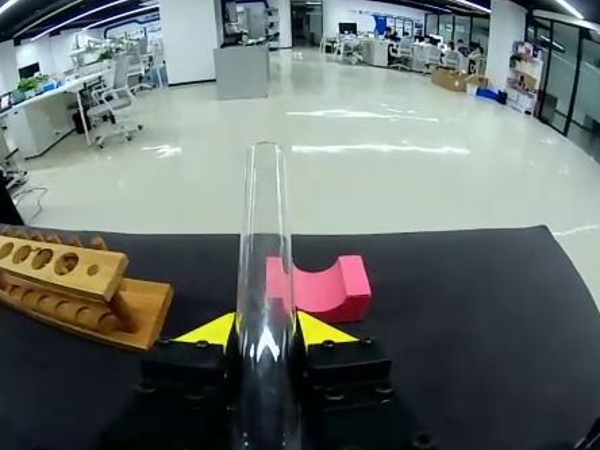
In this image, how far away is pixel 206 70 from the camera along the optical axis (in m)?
4.140

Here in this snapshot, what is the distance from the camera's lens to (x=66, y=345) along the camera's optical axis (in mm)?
174

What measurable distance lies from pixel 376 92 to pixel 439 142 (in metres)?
1.704

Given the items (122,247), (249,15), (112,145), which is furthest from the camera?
(249,15)

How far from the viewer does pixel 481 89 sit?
14.585 feet

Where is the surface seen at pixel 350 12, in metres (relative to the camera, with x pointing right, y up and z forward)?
(1.261, 4.722, 5.052)

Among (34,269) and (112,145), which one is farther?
(112,145)

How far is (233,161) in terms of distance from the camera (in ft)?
6.994

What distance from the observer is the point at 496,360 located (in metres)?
0.187

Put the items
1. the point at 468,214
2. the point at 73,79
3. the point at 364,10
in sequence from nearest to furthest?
1. the point at 468,214
2. the point at 73,79
3. the point at 364,10

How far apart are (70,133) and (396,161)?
4.008 metres

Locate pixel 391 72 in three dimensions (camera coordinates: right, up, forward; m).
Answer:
(2.019, 3.218, 5.267)

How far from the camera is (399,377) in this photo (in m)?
0.186

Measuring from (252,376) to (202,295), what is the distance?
16.0 centimetres

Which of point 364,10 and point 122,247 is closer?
point 122,247

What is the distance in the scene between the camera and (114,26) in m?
4.111

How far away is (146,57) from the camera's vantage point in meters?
3.917

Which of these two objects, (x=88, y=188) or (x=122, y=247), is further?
(x=88, y=188)

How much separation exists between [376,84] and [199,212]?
3967 mm

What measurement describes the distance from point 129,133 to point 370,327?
3220 millimetres

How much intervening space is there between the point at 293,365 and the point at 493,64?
6545 millimetres

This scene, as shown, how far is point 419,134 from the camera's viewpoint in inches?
107.73

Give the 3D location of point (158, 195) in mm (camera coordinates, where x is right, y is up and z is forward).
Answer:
(-940, 194, 1740)
